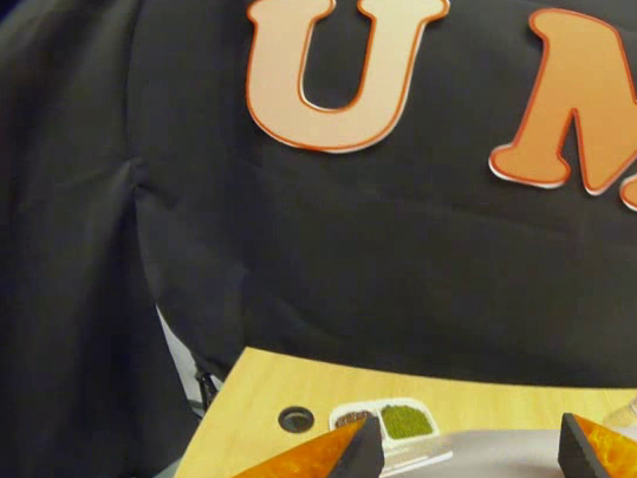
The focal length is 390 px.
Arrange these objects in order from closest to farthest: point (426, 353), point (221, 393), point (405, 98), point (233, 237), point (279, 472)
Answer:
point (279, 472) → point (405, 98) → point (221, 393) → point (426, 353) → point (233, 237)

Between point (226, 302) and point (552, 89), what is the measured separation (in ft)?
2.58

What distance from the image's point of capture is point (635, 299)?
46.0cm

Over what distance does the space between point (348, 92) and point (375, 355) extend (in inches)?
21.24

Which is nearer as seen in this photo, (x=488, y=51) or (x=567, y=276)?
(x=488, y=51)

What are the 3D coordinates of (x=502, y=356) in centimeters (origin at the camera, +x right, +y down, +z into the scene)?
(32.7, 24.8, 59.9)

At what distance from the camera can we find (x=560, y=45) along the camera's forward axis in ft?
1.21

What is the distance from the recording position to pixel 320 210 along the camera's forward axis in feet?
2.03

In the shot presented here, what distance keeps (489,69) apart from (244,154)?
42.4 cm

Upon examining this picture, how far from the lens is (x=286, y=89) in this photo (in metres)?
0.56

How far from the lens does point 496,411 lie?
1.608 feet

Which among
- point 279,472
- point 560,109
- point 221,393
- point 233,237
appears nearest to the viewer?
point 279,472

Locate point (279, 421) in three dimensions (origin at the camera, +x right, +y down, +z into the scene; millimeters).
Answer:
(-82, 301, 515)

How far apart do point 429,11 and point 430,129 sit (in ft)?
0.66

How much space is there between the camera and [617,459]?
0.234ft

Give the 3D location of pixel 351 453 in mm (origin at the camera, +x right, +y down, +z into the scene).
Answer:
(5, 83, 113)

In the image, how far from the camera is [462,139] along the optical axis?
1.569ft

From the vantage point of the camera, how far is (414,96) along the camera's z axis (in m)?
0.48

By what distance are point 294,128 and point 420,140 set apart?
0.654 ft

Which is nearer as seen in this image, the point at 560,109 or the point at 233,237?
the point at 560,109

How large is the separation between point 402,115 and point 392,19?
16.5cm

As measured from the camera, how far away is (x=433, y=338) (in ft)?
2.10

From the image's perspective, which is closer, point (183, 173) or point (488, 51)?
point (488, 51)
